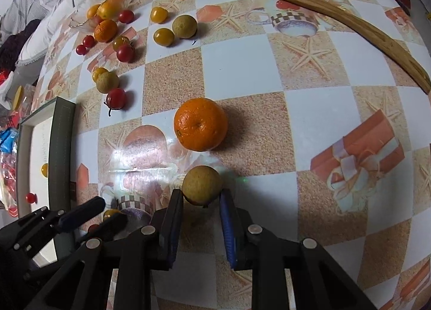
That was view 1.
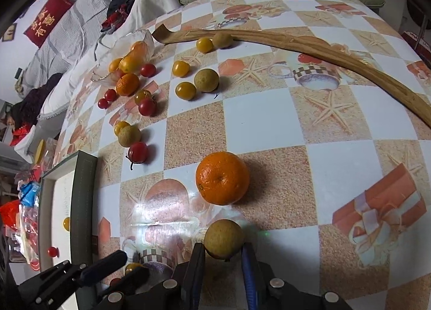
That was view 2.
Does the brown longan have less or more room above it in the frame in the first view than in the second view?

less

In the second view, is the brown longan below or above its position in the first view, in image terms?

below

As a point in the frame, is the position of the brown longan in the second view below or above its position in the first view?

below

